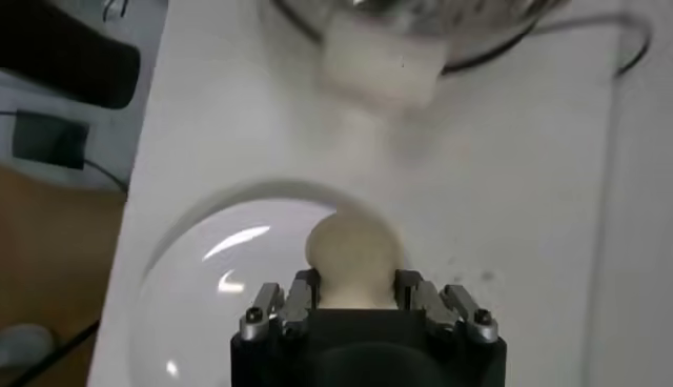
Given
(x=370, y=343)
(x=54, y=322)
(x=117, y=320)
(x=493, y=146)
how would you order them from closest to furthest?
(x=370, y=343)
(x=117, y=320)
(x=493, y=146)
(x=54, y=322)

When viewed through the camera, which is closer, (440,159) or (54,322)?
(440,159)

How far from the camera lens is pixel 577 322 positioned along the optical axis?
435 millimetres

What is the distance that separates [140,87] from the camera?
886mm

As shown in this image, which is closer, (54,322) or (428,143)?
(428,143)

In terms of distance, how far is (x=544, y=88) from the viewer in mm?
448

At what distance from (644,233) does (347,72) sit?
1.505ft

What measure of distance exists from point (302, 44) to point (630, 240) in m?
0.482

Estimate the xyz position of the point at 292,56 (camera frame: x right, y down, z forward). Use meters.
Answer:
(-0.058, -0.171, 0.422)

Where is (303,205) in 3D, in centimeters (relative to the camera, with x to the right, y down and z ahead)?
(-4.1, 0.9, 38.8)

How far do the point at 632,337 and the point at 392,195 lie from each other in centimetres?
33.7

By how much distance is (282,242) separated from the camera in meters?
0.397

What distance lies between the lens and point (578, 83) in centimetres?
45.1

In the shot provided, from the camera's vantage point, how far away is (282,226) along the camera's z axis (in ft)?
1.288

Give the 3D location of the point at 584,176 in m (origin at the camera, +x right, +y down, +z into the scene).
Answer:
(0.313, -0.027, 0.445)

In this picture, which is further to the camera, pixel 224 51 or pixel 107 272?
pixel 107 272

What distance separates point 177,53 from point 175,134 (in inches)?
3.82

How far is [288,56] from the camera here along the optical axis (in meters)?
0.422

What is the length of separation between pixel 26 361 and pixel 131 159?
2.316ft

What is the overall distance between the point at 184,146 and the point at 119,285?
17.2 cm

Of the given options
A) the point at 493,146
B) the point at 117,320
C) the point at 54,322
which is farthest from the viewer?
the point at 54,322

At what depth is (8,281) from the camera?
3.506 ft

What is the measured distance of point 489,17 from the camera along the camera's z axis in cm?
29.8
